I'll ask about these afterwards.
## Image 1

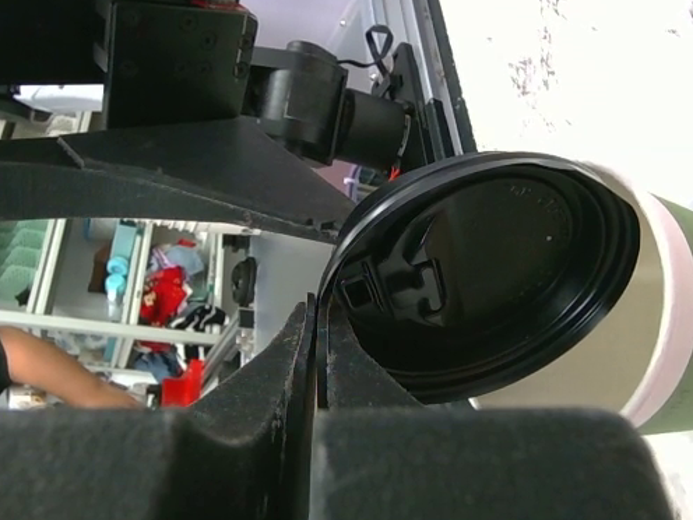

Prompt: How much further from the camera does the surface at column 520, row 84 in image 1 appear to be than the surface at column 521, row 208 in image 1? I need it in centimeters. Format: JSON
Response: {"estimate_cm": 20.2}

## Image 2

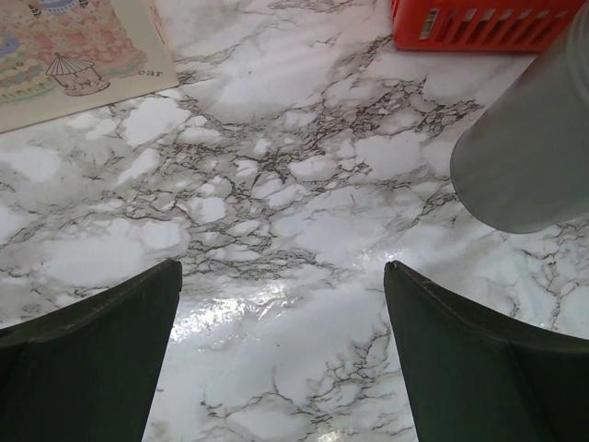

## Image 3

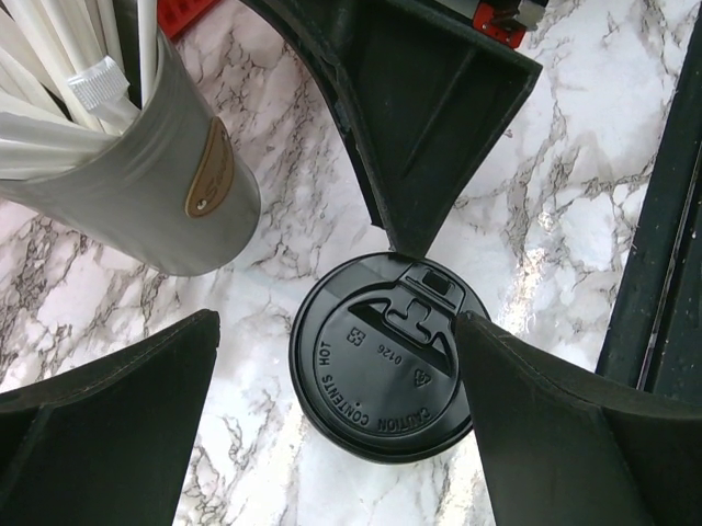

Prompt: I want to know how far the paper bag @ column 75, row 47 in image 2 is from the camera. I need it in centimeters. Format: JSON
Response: {"estimate_cm": 25.5}

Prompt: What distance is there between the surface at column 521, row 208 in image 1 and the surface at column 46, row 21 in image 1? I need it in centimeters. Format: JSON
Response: {"estimate_cm": 14.6}

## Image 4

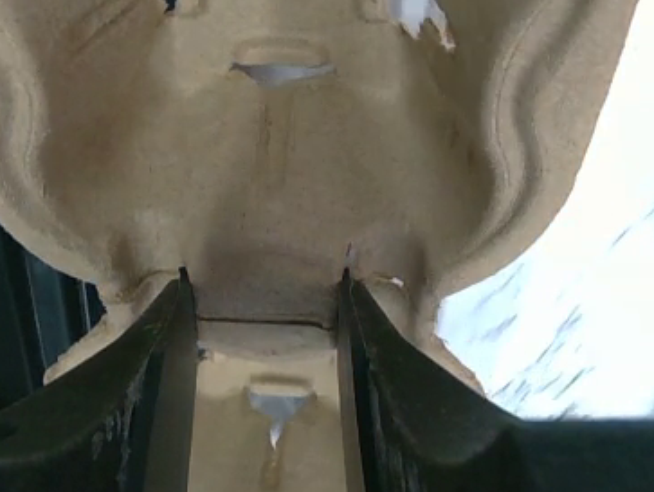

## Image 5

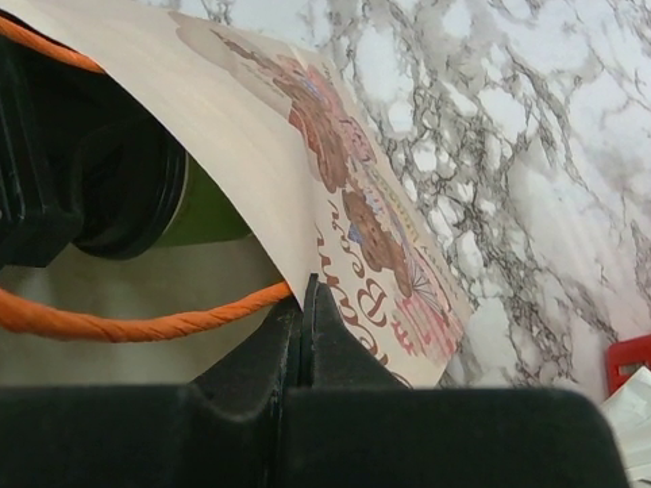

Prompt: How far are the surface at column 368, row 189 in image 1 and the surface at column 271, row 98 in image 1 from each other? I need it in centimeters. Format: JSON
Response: {"estimate_cm": 18.3}

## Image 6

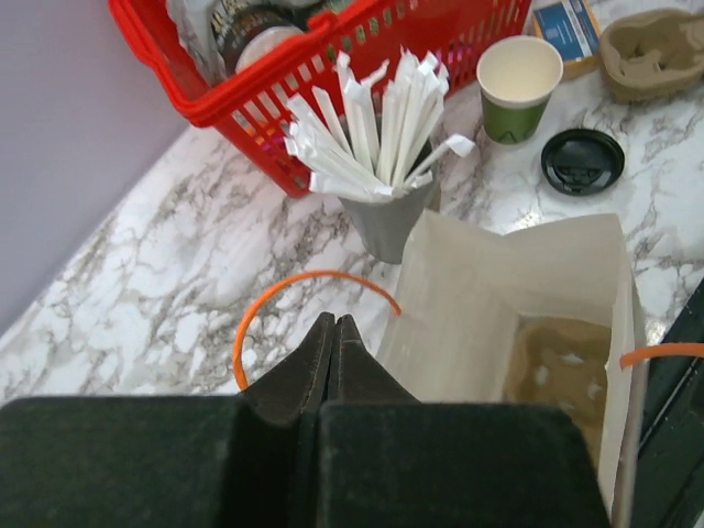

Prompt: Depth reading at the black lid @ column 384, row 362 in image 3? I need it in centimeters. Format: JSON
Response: {"estimate_cm": 17.3}

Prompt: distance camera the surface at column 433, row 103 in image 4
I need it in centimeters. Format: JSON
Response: {"estimate_cm": 13.0}

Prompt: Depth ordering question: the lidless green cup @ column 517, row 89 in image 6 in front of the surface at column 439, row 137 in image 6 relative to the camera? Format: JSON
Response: {"estimate": true}

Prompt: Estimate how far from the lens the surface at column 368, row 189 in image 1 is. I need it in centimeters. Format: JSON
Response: {"estimate_cm": 56.7}

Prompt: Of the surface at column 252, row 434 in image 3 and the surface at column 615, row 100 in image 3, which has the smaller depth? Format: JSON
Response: {"estimate": "surface at column 252, row 434 in image 3"}

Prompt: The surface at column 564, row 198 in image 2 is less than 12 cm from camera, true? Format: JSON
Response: {"estimate": false}

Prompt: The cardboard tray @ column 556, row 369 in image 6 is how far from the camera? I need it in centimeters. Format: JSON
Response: {"estimate_cm": 41.3}

